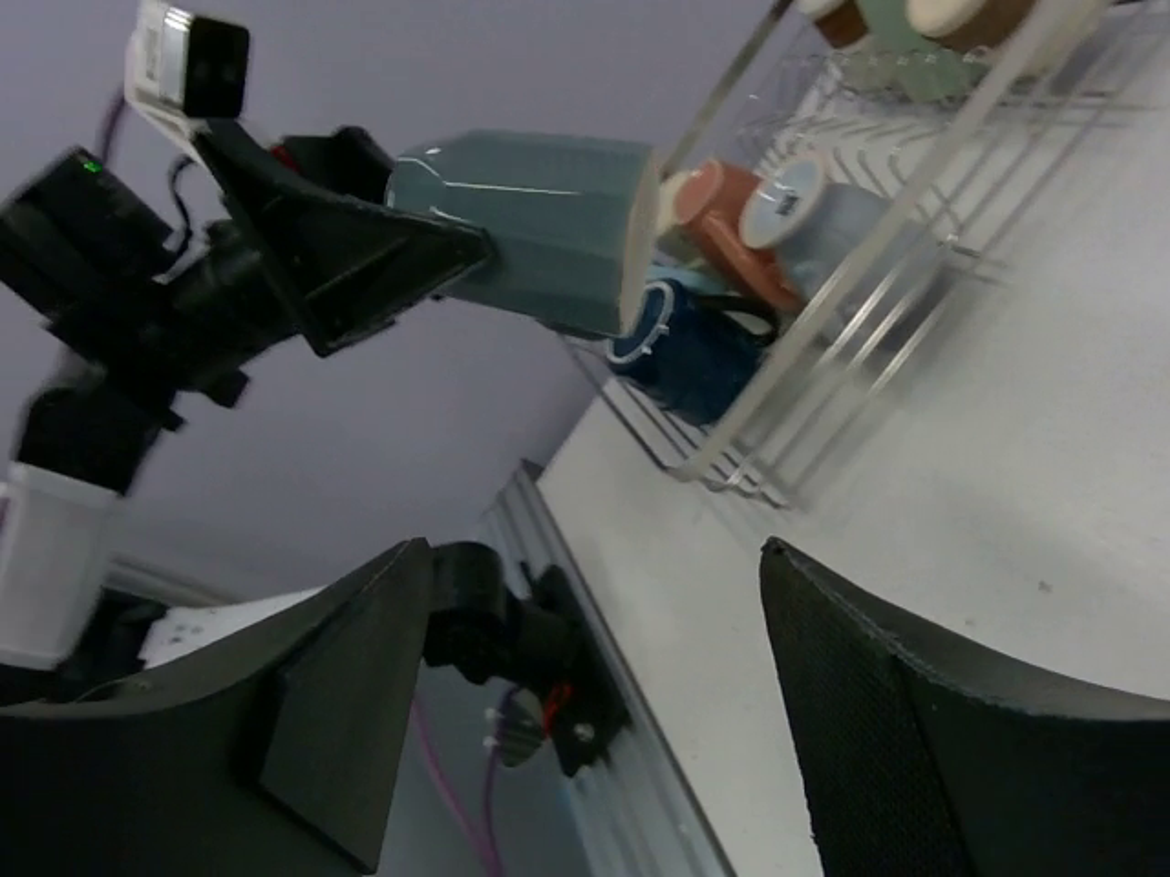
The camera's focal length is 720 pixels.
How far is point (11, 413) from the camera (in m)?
0.657
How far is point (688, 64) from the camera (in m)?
0.713
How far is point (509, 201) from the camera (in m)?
0.285
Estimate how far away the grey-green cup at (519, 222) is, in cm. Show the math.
Actual size ≈ 7.1 cm
Opposite edges: (513, 309), (527, 134)
Apparent size = √((527 - 513)² + (309 - 134)²) = 176 px
Depth = focal length × actual size / apparent size = 720 × 7.1 / 176 = 29.0 cm
